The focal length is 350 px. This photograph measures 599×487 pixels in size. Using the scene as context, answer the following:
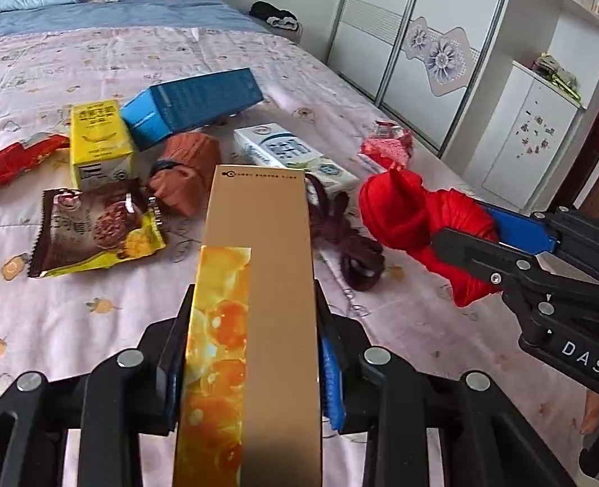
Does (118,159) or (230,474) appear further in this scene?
(118,159)

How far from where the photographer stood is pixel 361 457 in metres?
0.152

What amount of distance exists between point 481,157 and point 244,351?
5.899ft

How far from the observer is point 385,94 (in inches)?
71.44

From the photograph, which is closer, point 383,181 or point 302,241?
point 302,241

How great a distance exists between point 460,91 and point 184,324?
1.678 metres

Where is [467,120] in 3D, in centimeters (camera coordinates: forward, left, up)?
(139.8, -79.7, 54.0)

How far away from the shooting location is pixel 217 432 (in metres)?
0.071

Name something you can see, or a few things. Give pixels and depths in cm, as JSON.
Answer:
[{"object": "yellow carton", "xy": [101, 148], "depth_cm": 21.6}, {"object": "dark maroon sock", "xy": [350, 237], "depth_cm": 23.9}, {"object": "long gold box", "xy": [260, 310], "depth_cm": 9.2}, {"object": "blue box", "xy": [196, 103], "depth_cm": 28.3}, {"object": "red wrapper", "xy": [11, 167], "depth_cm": 20.7}, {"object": "brown snack wrapper", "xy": [95, 235], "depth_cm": 20.2}]

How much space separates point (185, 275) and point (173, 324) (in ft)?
0.419

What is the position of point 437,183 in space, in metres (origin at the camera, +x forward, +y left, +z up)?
(0.411, -0.178, 0.072)

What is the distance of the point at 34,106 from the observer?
0.307 metres

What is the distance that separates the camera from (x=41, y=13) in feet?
2.428

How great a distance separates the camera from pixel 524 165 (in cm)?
141.5

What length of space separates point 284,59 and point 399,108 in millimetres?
1307

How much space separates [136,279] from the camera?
0.645 ft

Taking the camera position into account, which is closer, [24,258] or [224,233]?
[224,233]

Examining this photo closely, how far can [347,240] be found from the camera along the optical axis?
23.7cm
